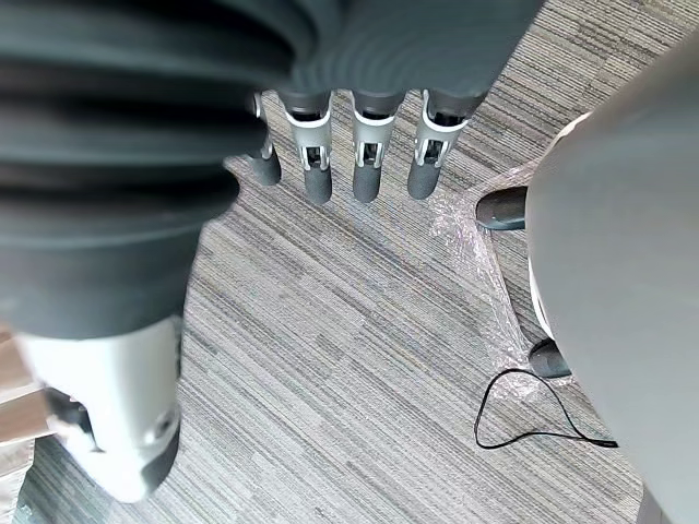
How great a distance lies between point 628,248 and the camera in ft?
0.428

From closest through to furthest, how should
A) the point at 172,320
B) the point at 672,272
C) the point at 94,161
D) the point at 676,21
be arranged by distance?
the point at 94,161
the point at 172,320
the point at 672,272
the point at 676,21

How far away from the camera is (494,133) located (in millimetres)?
532

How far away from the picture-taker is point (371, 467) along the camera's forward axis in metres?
0.702

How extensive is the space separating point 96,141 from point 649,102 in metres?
0.167

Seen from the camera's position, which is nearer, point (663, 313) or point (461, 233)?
point (663, 313)

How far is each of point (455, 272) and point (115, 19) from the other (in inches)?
23.89

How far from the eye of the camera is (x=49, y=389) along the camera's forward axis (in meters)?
0.065

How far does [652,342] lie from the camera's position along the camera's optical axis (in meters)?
0.130

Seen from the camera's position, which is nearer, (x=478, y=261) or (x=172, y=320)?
(x=172, y=320)

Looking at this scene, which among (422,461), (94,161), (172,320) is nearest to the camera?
(94,161)

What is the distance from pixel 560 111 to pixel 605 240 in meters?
0.477

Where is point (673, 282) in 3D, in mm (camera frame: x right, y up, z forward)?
(120, -3, 117)

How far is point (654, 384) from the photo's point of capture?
13.3 cm

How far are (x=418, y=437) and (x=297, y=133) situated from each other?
0.678 m

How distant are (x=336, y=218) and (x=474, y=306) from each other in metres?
0.306

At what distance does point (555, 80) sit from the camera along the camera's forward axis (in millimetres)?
490

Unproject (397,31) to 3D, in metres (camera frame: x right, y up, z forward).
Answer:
(0.010, 0.045, 0.060)

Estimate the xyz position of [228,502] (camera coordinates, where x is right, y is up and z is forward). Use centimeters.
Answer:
(-28.5, -58.2, 84.0)

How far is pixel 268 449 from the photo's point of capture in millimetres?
781

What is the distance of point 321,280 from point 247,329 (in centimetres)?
22.1

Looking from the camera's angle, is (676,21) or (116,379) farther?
(676,21)

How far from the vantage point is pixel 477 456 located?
0.628m
